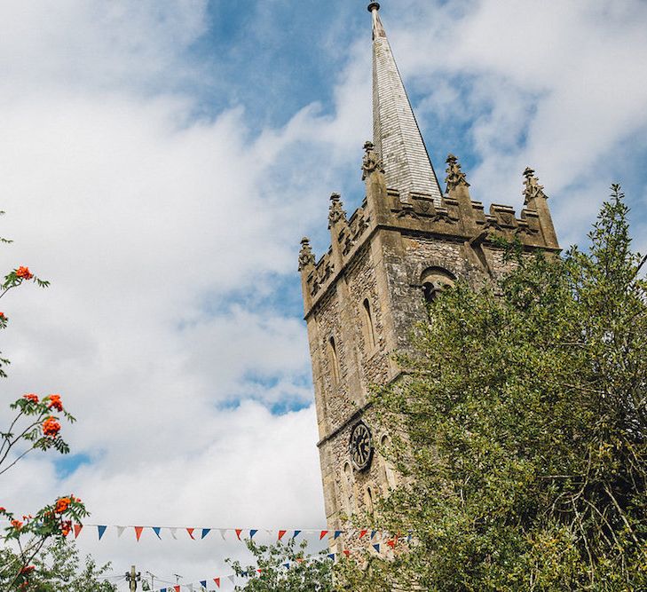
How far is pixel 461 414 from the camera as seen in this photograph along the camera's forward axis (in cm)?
1327

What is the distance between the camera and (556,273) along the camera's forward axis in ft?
53.1

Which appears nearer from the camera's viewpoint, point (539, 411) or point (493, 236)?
point (539, 411)

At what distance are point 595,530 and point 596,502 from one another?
0.47 m

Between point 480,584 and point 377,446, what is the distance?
423cm

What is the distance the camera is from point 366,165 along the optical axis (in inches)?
945

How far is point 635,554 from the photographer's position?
9750 millimetres

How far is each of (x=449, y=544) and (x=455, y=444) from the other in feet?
6.32

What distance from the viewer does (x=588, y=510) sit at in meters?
11.8

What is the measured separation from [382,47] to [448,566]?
24388mm

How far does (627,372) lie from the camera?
11273mm

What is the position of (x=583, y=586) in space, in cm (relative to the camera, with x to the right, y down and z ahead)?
(336, 375, 998)

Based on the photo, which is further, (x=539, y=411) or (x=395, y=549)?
(x=395, y=549)

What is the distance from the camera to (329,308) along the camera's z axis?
25.5 metres

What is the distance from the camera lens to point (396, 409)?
49.0 ft

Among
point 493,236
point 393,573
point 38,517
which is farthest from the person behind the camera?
point 493,236

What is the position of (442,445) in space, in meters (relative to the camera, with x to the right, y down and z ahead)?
(2.02, 2.55, 13.14)

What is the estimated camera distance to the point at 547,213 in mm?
25609

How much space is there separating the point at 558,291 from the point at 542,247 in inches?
454

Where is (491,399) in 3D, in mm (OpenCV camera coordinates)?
(2823, 1748, 12992)

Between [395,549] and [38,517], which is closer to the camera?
[38,517]

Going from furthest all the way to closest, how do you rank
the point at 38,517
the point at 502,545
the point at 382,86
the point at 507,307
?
1. the point at 382,86
2. the point at 507,307
3. the point at 502,545
4. the point at 38,517

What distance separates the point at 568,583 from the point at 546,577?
1.34 ft
